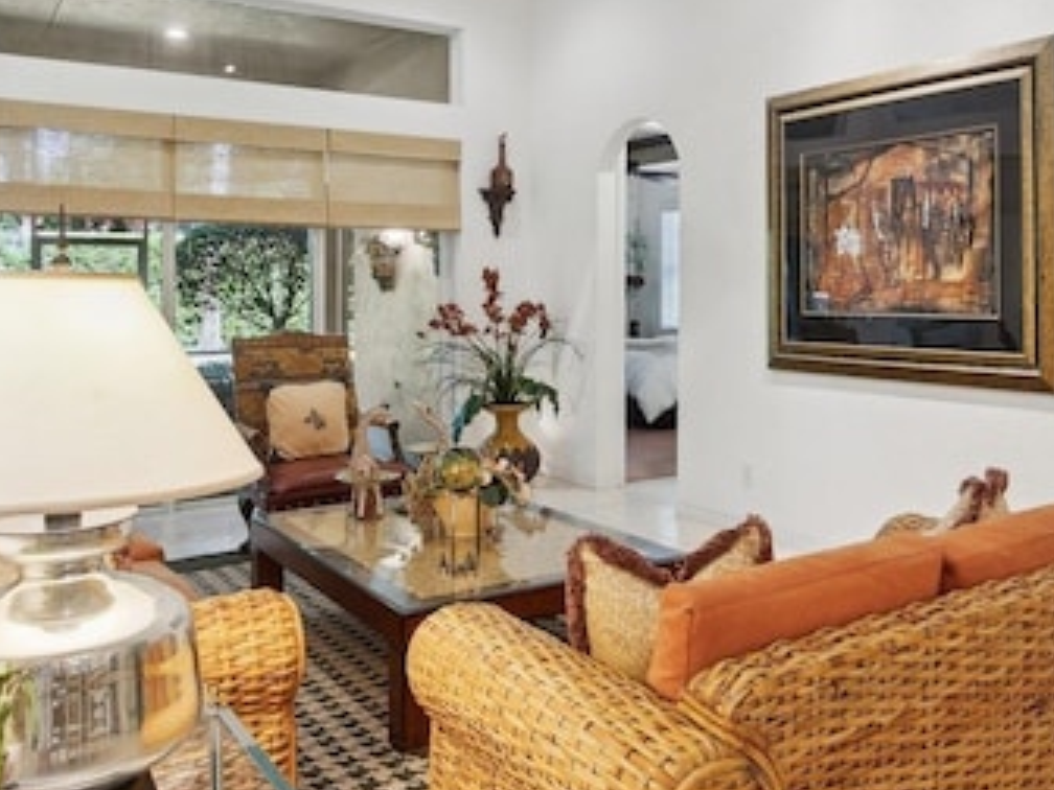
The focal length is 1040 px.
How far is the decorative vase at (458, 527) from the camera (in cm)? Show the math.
Endpoints: (453, 491), (464, 574)
Actual size ≈ 28.2 cm
Size in pixels = √((464 - 453)² + (574 - 491)²) = 84 px
Depth = focal length · actual size / size in pixels = 1040 · 28.2 / 84 = 349.1 cm
